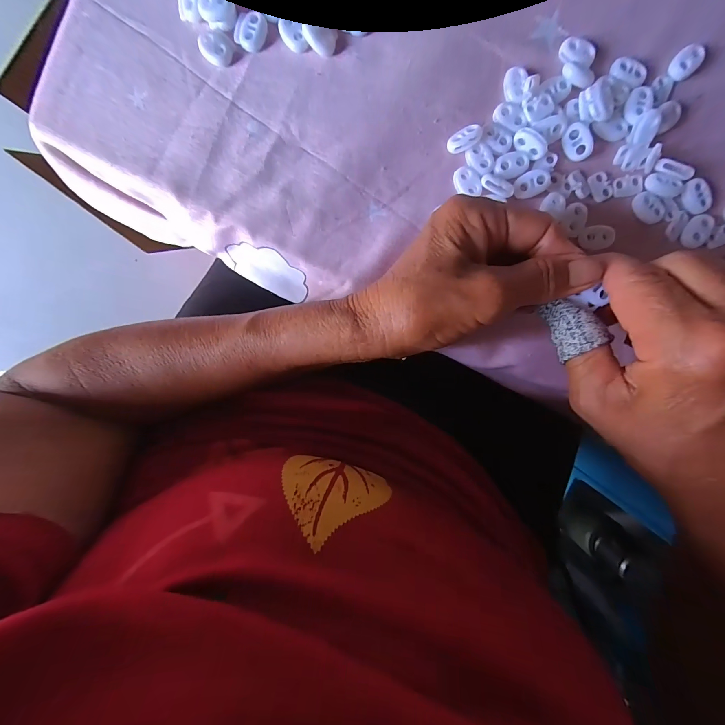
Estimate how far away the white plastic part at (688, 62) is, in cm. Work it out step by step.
Opposite edges: (703, 45), (671, 78)
Real size: about 2.9 cm
Size in the image = sqrt((703 - 671)^2 + (78 - 45)^2) = 46 px
Focal length: about 330 px
Depth = focal length * real size / size in the image = 330 * 2.9 / 46 = 20.8 cm
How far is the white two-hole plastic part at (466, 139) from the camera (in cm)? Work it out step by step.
Opposite edges: (447, 150), (482, 127)
Real size: about 2.7 cm
Size in the image = sqrt((482 - 447)^2 + (150 - 127)^2) = 42 px
Depth = focal length * real size / size in the image = 330 * 2.7 / 42 = 21.2 cm
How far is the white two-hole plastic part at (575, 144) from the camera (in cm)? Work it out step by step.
Opposite edges: (577, 121), (577, 161)
Real size: about 2.6 cm
Size in the image = 161 - 121 = 40 px
Depth = focal length * real size / size in the image = 330 * 2.6 / 40 = 21.4 cm
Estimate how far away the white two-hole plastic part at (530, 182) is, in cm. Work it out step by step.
Opposite edges: (513, 192), (550, 175)
Real size: about 2.7 cm
Size in the image = sqrt((550 - 513)^2 + (192 - 175)^2) = 41 px
Depth = focal length * real size / size in the image = 330 * 2.7 / 41 = 21.7 cm
